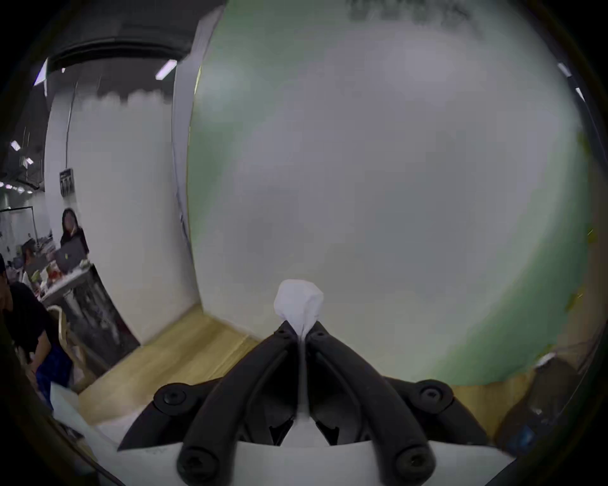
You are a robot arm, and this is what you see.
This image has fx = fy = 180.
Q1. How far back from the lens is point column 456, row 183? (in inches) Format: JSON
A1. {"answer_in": 7.7}

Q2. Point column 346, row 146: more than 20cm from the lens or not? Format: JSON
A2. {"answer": true}

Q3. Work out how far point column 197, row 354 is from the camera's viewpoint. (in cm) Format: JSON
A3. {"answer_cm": 38.1}

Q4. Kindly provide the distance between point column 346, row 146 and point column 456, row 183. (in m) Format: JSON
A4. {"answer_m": 0.179}

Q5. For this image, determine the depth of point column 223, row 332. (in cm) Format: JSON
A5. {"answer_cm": 47.0}

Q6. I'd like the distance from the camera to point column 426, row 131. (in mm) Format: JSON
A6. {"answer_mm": 192}

